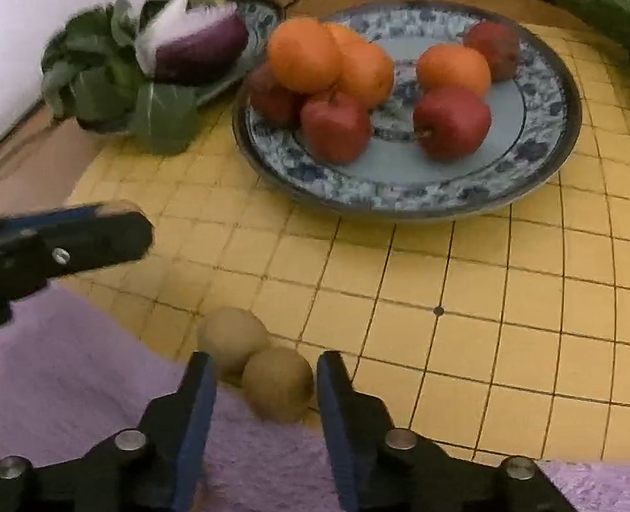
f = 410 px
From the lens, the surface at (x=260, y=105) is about 18.4 centimetres away.
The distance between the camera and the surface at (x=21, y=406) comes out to 14.8 centimetres.
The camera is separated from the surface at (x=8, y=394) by 15.3 centimetres.
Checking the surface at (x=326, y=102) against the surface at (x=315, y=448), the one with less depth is the surface at (x=315, y=448).
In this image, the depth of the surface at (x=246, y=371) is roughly 12.4 centimetres.
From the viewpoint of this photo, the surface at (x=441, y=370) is 12.9 centimetres away.
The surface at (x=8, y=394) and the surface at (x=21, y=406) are 1.4 centimetres apart.
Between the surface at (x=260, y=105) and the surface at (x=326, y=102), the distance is 4.0 centimetres.
